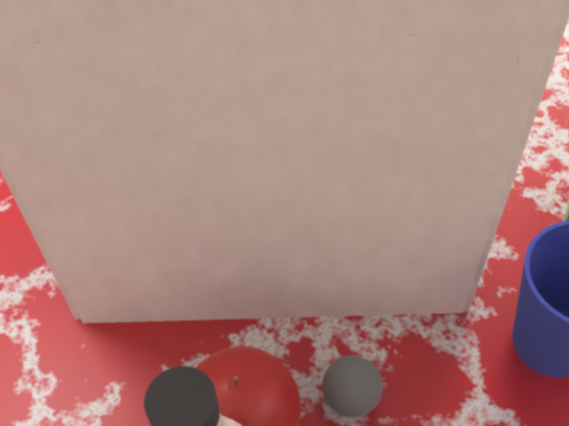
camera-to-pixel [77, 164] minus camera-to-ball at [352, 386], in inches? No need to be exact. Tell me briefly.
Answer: Just about -3 in.
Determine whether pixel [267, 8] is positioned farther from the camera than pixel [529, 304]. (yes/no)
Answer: no
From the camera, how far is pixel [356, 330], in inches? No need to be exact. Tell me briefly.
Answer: Approximately 24 in.
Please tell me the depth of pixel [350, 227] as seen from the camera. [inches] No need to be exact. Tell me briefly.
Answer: I'd estimate 20 in.
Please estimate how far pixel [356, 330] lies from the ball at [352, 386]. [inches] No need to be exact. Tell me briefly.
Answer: It comes to 3 in.
